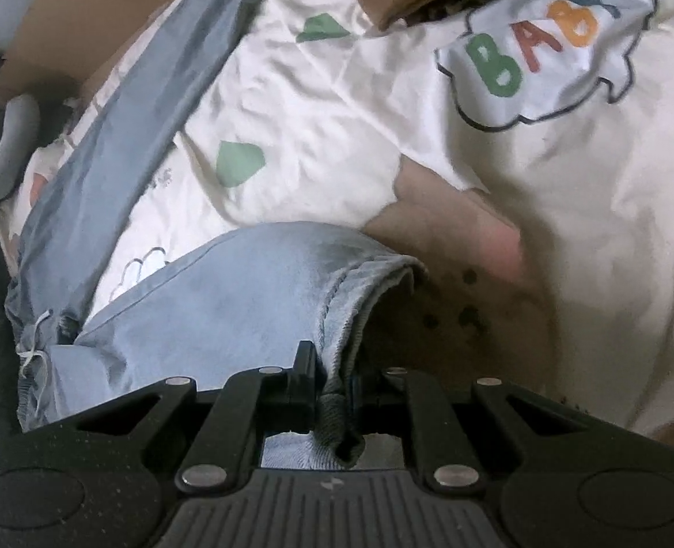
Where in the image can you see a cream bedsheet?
(597, 181)

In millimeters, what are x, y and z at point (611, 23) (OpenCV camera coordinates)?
(177, -159, 199)

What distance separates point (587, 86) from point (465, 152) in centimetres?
9.3

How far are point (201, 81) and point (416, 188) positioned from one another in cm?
30.6

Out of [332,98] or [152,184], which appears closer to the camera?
[332,98]

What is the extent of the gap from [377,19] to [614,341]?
0.261m

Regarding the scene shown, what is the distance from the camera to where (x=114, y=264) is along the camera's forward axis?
52.5 centimetres

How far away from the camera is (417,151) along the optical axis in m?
0.264

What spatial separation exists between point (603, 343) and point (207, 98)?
17.31 inches

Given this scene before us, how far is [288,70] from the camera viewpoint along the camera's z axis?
1.175 feet

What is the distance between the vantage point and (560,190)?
22.6 cm

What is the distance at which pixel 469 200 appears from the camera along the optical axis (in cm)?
25.8

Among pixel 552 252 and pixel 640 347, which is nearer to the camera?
pixel 640 347

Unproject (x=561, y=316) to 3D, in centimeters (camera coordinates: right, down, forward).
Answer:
(12.9, 2.5, 22.2)

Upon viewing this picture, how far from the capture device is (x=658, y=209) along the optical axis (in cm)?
18.5

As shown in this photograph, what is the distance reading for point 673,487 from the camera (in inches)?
1.74

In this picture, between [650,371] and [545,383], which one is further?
[545,383]

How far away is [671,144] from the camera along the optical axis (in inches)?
6.80
